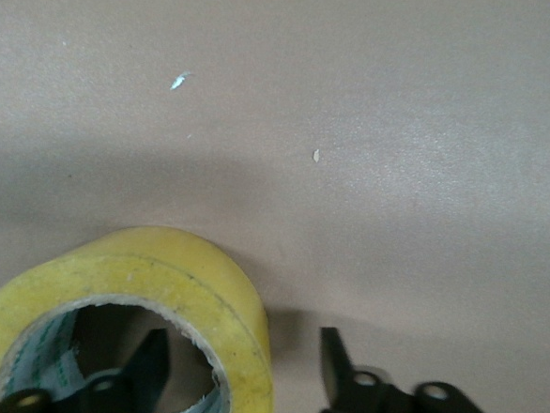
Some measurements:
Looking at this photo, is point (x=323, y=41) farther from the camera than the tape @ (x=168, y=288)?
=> Yes.
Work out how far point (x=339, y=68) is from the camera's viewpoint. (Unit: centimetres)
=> 15.3
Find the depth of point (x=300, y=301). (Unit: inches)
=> 6.4
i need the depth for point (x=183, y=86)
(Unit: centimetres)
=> 15.0
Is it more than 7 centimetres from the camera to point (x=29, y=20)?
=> Yes.
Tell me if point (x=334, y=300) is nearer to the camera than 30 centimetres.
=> Yes.
